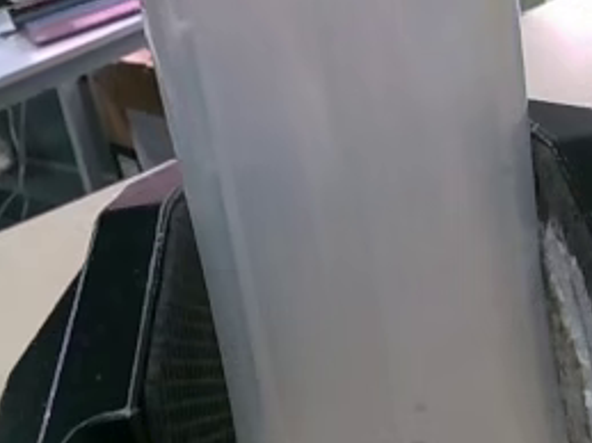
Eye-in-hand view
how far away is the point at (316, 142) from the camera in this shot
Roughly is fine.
7 cm.
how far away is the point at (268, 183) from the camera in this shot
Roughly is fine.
8 cm.
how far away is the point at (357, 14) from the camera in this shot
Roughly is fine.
7 cm.
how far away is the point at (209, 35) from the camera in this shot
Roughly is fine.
7 cm.
